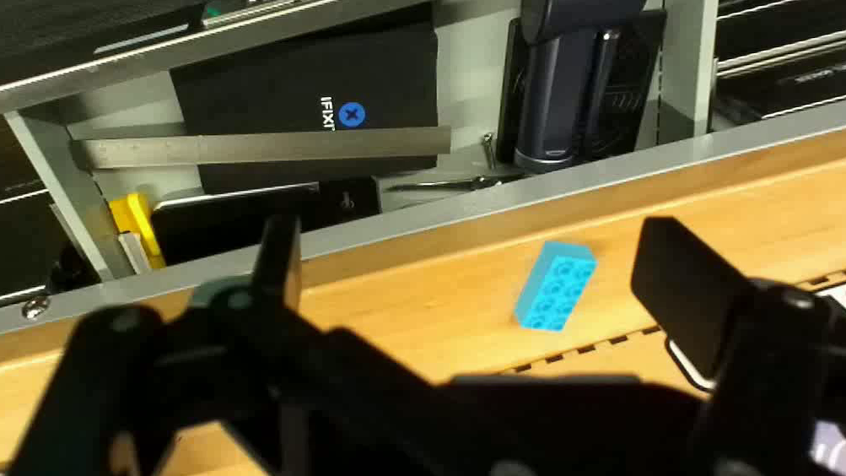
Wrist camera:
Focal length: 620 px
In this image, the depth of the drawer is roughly 449 mm.
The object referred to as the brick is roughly 73 mm long.
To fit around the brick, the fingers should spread 40 mm.
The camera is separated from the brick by 452 mm.
